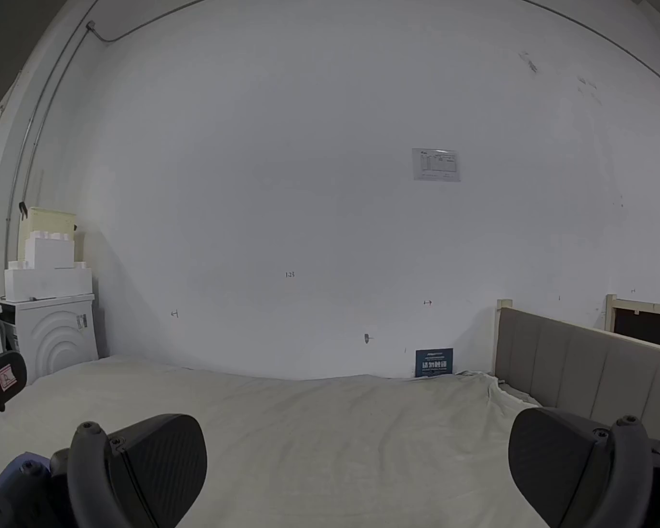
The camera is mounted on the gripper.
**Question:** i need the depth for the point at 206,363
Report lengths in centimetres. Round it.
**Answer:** about 124 cm

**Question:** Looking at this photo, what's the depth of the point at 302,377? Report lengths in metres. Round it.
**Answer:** about 1.18 m

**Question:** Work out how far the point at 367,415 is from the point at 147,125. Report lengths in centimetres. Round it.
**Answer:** about 196 cm

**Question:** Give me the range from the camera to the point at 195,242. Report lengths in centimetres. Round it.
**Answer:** about 128 cm

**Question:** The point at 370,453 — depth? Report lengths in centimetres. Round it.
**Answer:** about 57 cm

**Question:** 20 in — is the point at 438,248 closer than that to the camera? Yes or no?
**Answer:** no

